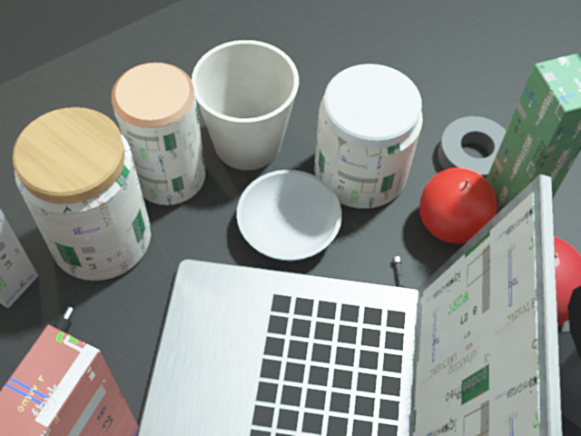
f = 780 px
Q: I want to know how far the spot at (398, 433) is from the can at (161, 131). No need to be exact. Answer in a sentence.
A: The segment joining the spot at (398, 433) and the can at (161, 131) has a length of 30 centimetres.
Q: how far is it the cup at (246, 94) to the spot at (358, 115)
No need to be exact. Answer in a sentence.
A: The actual distance between the cup at (246, 94) and the spot at (358, 115) is close to 15 centimetres.
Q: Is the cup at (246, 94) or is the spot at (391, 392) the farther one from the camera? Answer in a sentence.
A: Between the cup at (246, 94) and the spot at (391, 392), the more distant from the lens is the cup at (246, 94).
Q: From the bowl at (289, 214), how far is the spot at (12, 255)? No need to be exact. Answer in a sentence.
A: The spot at (12, 255) lies at a distance from the bowl at (289, 214) of about 24 centimetres.
